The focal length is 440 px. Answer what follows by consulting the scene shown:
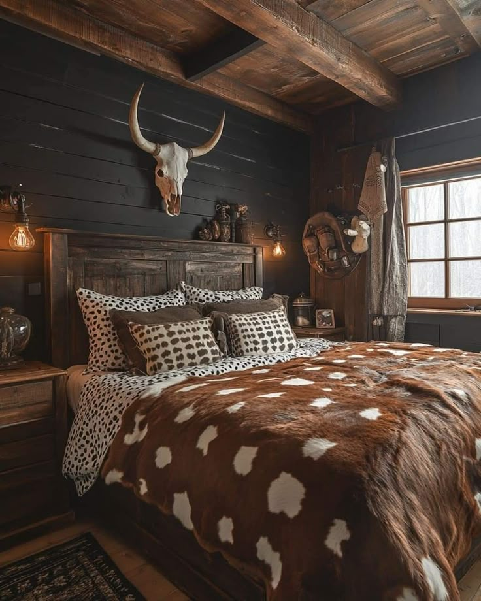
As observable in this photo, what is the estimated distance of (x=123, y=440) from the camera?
1764mm

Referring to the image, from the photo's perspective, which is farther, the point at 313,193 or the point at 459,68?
the point at 313,193

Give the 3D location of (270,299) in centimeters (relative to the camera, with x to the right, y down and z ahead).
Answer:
(21, -1, 319)

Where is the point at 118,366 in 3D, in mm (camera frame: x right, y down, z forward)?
(-648, 349, 2361)

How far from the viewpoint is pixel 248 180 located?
371 cm

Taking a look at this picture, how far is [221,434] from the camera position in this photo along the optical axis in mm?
1421

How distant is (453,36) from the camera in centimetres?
289

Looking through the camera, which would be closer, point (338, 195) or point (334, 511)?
point (334, 511)

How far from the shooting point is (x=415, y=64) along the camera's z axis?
3279mm

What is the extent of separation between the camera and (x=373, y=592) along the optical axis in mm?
970

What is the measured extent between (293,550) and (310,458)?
221 millimetres

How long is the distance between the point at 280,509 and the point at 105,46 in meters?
2.71

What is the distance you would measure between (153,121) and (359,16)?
56.5 inches

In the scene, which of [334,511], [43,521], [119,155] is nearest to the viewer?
[334,511]

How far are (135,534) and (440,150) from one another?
327 cm

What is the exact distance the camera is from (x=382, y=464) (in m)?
1.16

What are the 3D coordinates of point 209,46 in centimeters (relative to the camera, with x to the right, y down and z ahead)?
(-20, -166, 290)

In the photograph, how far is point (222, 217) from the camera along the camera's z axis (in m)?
3.38

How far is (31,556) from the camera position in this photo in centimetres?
185

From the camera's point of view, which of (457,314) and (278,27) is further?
(457,314)

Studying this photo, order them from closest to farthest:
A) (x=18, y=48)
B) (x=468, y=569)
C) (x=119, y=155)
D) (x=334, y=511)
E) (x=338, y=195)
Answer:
(x=334, y=511)
(x=468, y=569)
(x=18, y=48)
(x=119, y=155)
(x=338, y=195)

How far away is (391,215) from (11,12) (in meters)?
2.82

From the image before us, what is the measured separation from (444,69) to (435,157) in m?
0.63
